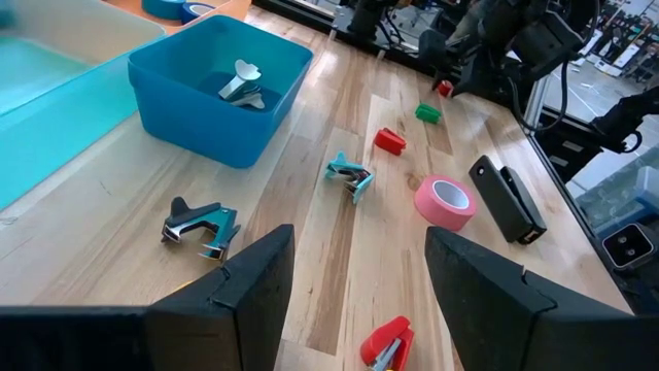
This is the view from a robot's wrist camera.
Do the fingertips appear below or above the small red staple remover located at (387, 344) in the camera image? In the camera image, the fingertips are above the small red staple remover located at (387, 344).
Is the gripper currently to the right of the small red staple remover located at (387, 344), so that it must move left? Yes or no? no
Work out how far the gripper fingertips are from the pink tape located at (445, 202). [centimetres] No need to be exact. I estimate 26 centimetres.
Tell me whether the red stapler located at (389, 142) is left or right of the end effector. I'd say right.
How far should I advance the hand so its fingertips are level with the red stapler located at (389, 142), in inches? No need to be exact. Roughly 13 inches.
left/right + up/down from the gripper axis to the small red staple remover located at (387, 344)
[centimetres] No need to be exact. Move the gripper 3 centimetres to the right and 11 centimetres down.
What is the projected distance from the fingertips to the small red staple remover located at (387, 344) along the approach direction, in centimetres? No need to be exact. Close to 7 centimetres.
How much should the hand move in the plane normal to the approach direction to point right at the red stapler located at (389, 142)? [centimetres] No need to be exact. The sideways and vertical offset from the gripper's axis to the red stapler located at (389, 142) is 6 centimetres to the right and 3 centimetres down.
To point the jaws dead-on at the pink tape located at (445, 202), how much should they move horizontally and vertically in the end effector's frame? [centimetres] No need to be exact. To center the pink tape located at (445, 202) on the tool axis, the gripper moves 11 centimetres to the right and 8 centimetres down.
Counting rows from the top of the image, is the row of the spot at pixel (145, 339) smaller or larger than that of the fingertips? The row number is larger for the spot at pixel (145, 339).
